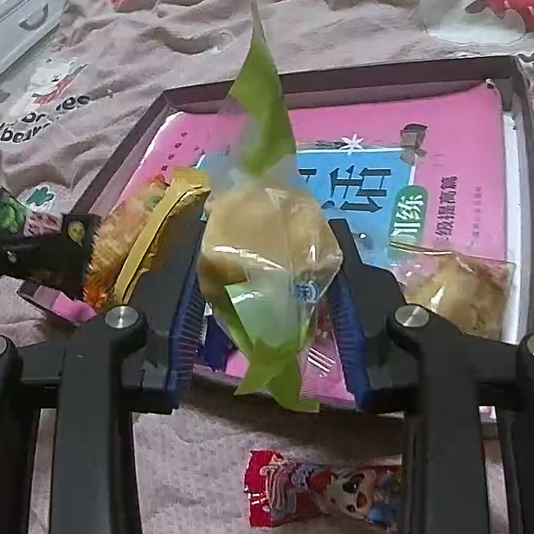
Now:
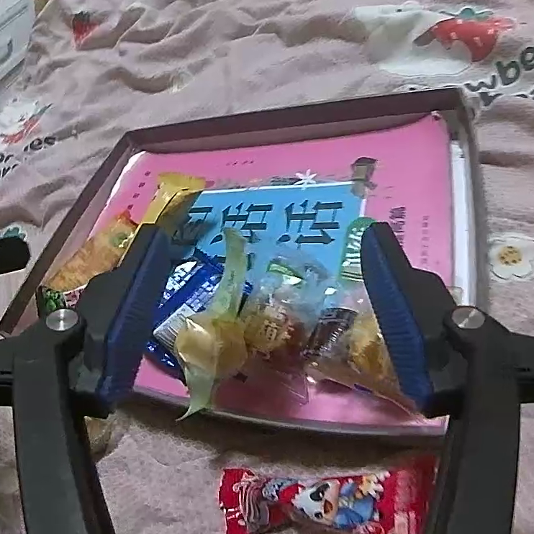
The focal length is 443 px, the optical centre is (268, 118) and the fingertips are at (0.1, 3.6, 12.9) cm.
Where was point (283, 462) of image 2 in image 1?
[316, 446]
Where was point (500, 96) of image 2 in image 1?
out of view
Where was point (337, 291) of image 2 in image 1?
[385, 263]
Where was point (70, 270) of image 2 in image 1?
[101, 236]
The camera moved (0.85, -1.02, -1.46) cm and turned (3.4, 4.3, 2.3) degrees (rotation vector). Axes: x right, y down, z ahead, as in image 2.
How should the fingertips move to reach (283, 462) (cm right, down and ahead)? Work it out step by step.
In image 1: (316, 446)
Lens distortion: too large to triangulate
Depth by eye ~ 16.1 cm
Right of the camera ~ 0.7 cm
Down from the camera ~ 16.1 cm
From the fingertips = (right, down, depth) - fingertips = (0.7, 16.1, 16.1) - (0.1, 3.6, 12.9) = (0.6, 12.5, 3.2) cm
If I closed now, would that point be between the fingertips? no
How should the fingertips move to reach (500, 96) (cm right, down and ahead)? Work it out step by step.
In image 1: out of view, so can't triangulate
Depth by eye ~ 28.0 cm
Right of the camera ~ 16.3 cm
Down from the camera ~ -1.5 cm
From the fingertips = (right, down, depth) - fingertips = (16.3, -1.5, 28.0) - (0.1, 3.6, 12.9) = (16.2, -5.1, 15.1) cm
If I closed now, would that point be between the fingertips? no
